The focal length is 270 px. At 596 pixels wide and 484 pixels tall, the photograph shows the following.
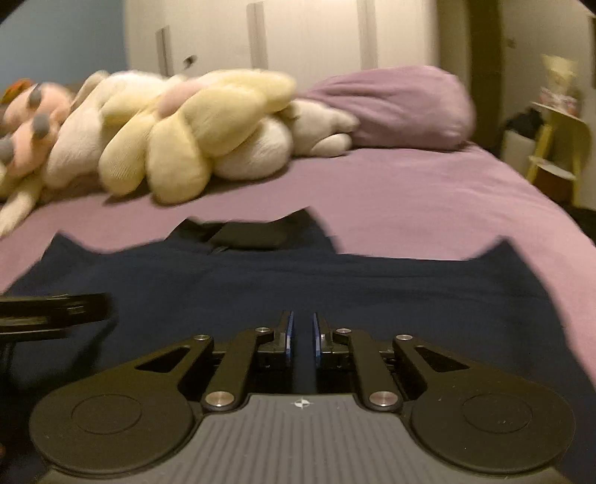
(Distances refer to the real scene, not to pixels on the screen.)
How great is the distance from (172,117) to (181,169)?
0.136 meters

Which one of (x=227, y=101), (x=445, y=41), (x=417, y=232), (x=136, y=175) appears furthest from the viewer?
(x=445, y=41)

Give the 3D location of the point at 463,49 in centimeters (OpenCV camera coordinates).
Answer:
(219.9, -273.0, 249.4)

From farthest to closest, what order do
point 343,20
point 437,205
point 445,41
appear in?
1. point 445,41
2. point 343,20
3. point 437,205

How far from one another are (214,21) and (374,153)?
6.498ft

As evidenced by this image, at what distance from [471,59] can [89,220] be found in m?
4.191

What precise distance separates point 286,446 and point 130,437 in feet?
0.101

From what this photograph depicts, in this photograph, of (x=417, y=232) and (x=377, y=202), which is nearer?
(x=417, y=232)

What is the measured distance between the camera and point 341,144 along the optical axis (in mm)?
614

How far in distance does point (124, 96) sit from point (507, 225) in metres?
0.859

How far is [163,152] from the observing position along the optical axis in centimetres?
48.3

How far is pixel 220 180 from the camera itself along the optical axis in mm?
555

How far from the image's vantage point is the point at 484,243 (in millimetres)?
301

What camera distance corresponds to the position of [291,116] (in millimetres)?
581

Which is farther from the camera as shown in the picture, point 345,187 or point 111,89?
point 111,89

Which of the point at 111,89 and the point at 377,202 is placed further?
the point at 111,89

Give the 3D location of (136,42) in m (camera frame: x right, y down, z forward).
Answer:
(-1.462, -1.843, 1.580)

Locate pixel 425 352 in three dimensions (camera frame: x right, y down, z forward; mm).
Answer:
(40, 33, 79)

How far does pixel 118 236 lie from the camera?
42.3 centimetres

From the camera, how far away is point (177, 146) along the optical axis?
1.571 feet

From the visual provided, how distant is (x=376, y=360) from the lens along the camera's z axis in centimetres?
7.4

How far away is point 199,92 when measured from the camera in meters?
0.482

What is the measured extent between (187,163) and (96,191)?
0.457 m
